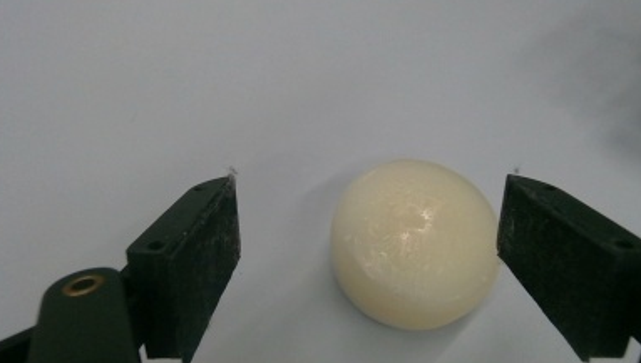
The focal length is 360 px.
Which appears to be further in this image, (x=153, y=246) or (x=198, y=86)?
(x=198, y=86)

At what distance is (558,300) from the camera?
0.075 m

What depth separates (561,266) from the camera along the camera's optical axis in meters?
0.074

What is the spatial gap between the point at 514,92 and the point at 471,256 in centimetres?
14.5

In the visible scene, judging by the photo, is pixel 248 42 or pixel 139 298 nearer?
pixel 139 298

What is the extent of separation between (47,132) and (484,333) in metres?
0.238

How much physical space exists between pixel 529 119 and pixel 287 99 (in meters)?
0.146

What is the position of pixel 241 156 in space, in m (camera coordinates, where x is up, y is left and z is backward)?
(0.013, 0.041, -0.193)

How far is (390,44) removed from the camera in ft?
0.813

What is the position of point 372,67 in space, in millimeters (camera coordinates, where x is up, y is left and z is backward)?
(74, -34, -234)

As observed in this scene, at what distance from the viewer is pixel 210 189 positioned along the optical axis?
9.0cm

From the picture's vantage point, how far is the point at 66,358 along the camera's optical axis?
0.160ft

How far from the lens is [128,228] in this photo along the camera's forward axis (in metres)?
0.170

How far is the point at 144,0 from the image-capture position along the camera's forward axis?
0.876 ft

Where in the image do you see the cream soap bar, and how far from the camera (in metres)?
(412, 243), 0.129 metres

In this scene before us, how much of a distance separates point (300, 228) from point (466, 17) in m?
0.211

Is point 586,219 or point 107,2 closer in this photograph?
point 586,219

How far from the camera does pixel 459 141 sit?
0.202 metres
